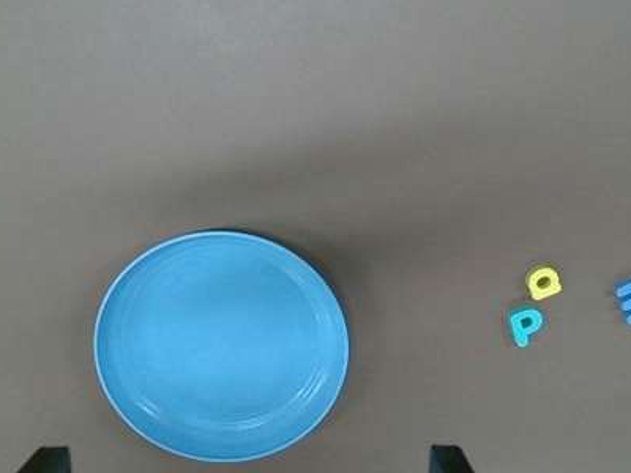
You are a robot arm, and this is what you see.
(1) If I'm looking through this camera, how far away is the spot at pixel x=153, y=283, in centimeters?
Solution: 47.2cm
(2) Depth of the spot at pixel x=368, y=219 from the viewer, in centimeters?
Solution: 47.7cm
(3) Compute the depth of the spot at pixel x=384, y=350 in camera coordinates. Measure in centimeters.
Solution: 50.9cm
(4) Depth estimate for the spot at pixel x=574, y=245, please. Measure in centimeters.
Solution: 49.3cm
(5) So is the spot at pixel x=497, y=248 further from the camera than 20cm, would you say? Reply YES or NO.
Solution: YES
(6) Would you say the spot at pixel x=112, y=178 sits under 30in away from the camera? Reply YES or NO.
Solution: YES
